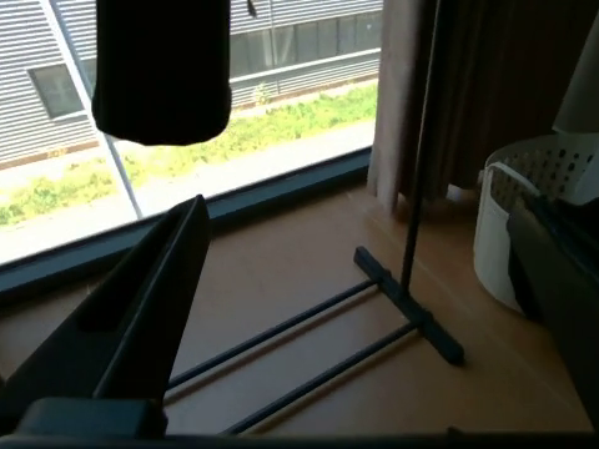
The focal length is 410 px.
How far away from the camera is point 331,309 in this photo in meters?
1.156

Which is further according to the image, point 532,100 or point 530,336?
point 532,100

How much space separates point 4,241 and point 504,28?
5.124ft

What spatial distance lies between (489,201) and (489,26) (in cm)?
55.4

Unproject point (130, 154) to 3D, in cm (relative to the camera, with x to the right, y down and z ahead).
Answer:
(-50.8, -21.4, 127.5)

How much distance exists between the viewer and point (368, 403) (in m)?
0.896

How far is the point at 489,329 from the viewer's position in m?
0.998

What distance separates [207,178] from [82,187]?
366 millimetres

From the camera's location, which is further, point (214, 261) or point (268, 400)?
point (214, 261)

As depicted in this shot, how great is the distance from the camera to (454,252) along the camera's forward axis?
1.276 meters

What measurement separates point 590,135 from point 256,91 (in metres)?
0.979

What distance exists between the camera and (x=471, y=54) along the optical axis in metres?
1.112

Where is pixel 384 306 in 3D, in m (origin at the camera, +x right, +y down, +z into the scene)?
(0.240, 0.229, 1.133)

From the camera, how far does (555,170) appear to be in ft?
3.541

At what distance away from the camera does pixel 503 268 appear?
966 mm

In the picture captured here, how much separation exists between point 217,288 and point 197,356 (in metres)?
0.263

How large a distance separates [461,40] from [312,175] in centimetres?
67.9

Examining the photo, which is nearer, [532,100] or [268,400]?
[268,400]

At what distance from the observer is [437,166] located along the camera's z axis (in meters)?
1.248

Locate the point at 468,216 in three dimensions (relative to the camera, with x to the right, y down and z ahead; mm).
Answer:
(607, -30, 1425)

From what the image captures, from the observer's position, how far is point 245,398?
0.973m
